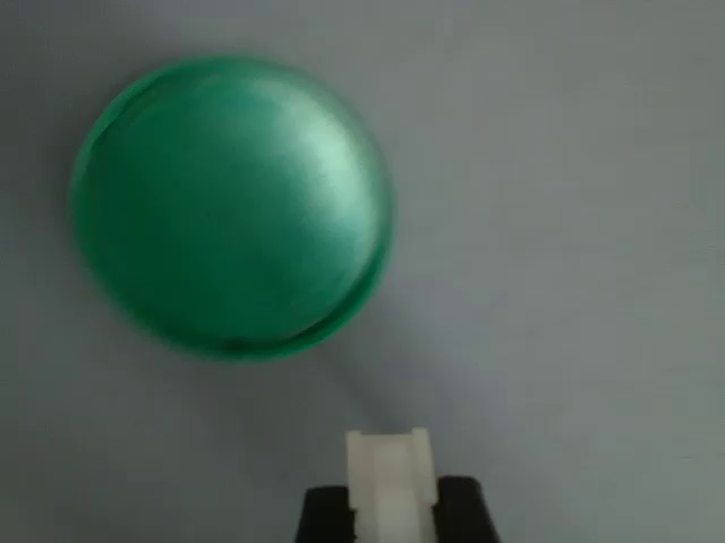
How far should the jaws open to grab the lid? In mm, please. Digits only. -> 88
